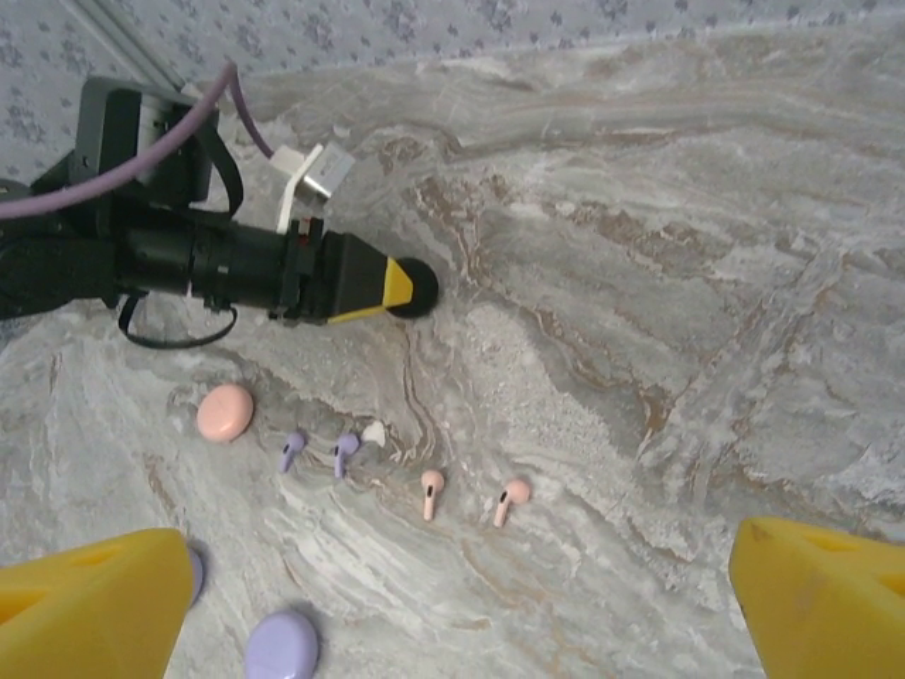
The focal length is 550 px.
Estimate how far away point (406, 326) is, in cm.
45.0
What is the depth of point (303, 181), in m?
0.377
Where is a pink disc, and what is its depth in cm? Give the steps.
Location: (225, 412)
Edges: (202, 436), (247, 391)
Apparent size = √((247 − 202)² + (436 − 391)²) = 64 px
Actual size ≈ 5.0 cm
Depth = focal length × actual size / apparent size = 550 × 5.0 / 64 = 43.0 cm
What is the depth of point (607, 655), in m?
0.298
